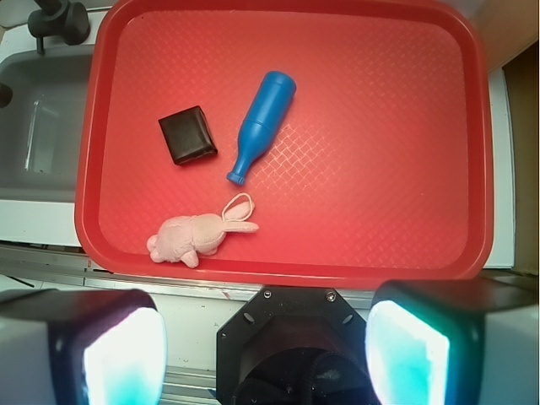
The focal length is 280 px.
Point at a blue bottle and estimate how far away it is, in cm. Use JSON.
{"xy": [261, 124], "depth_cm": 27.0}
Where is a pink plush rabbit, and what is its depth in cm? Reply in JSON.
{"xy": [194, 236], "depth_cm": 25.9}
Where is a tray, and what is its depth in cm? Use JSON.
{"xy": [472, 127], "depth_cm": 28.5}
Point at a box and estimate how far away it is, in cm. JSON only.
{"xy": [189, 134], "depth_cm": 27.9}
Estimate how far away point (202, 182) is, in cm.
29.1
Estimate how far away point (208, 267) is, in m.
0.269
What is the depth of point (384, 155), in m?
0.289
